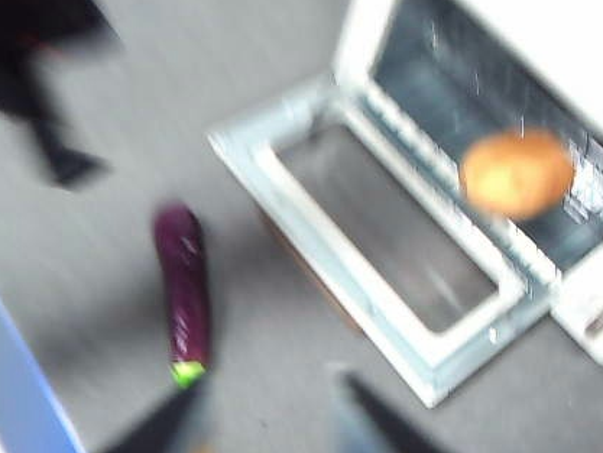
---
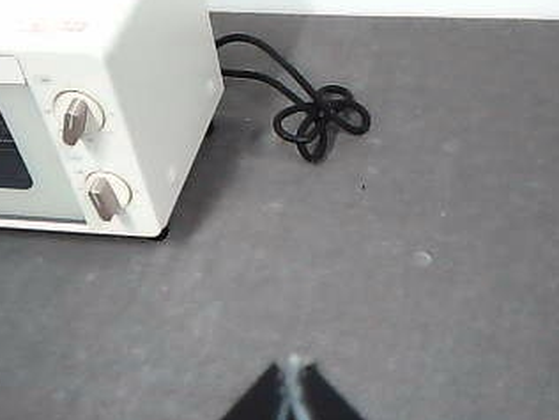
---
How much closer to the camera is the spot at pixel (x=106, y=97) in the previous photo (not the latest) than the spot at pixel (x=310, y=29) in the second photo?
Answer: 28.4 centimetres
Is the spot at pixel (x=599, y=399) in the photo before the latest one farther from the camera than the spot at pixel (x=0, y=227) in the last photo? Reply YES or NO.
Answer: NO
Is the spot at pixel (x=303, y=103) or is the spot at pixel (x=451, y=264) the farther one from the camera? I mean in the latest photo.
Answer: the spot at pixel (x=303, y=103)
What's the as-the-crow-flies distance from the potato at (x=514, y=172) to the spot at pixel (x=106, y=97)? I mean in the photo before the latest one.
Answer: roughly 39.2 centimetres
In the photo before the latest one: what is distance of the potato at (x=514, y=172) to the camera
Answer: roughly 50.0 centimetres
